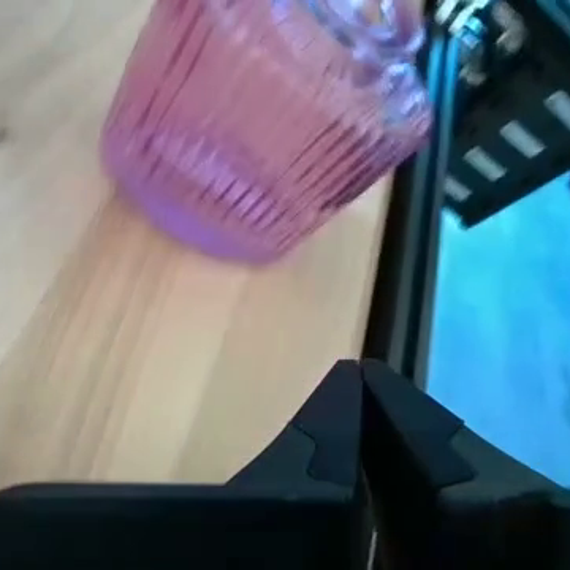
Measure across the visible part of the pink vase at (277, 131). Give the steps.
Physical size ≈ 8.9 cm
Opposite edges: (103, 131), (428, 131)
Apparent size = 428 − 103 = 325 px
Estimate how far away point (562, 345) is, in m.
1.92
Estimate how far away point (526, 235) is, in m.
2.08
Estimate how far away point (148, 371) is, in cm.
13.4
